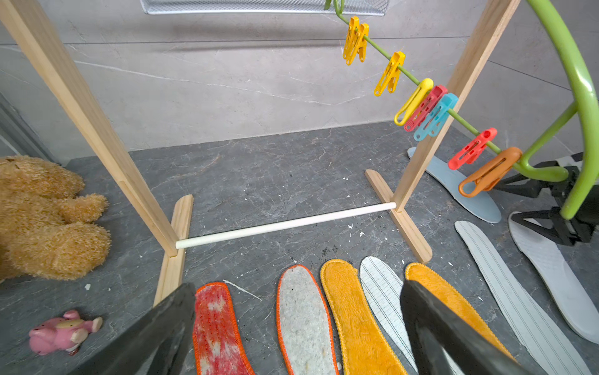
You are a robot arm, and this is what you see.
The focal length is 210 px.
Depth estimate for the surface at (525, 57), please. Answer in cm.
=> 55.9 centimeters
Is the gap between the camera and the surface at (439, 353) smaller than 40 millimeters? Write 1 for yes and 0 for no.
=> 0
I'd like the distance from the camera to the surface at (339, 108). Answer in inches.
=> 26.2 inches
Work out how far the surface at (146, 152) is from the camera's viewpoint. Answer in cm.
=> 53.9 centimeters
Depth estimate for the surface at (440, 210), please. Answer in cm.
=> 45.3 centimeters
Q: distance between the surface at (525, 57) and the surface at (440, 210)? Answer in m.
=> 0.486 meters
